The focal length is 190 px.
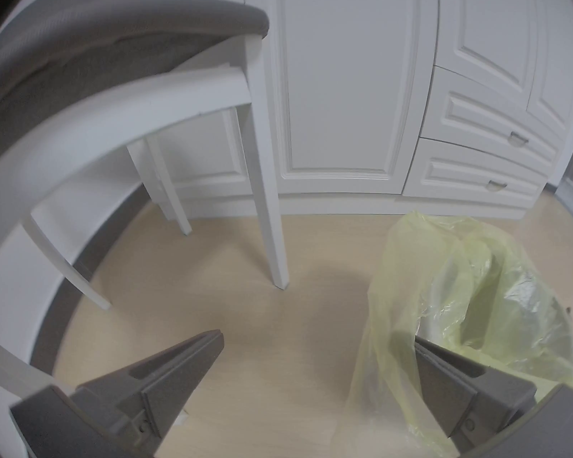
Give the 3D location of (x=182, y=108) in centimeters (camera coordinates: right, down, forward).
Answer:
(-7.8, -8.9, 11.6)

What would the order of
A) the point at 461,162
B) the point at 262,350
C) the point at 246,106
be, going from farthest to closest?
the point at 461,162
the point at 262,350
the point at 246,106

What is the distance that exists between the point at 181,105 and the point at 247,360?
36.8 cm

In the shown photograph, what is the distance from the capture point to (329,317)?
336 mm

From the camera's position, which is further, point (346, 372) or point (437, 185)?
point (437, 185)

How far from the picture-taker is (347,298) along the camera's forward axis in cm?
36.2

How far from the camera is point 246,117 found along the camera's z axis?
18.0 cm

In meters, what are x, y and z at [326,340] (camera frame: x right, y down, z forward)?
(0.071, 0.206, 0.302)

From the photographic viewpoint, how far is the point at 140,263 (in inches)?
19.17

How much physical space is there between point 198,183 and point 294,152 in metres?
0.28

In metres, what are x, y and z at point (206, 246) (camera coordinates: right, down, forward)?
(-0.230, 0.046, 0.516)

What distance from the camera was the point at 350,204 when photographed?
1.794 feet

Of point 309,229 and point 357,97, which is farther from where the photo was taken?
point 309,229

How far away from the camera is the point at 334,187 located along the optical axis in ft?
1.66

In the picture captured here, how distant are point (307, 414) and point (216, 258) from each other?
40.5 centimetres

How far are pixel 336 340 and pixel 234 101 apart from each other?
382 mm

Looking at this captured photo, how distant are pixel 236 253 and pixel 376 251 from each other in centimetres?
37.3

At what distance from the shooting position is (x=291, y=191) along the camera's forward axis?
523 millimetres

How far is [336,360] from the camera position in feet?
0.89

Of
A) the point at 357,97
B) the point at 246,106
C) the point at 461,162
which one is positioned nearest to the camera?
the point at 246,106

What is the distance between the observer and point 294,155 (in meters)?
0.45

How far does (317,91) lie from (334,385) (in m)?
0.57

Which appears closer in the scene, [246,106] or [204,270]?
[246,106]
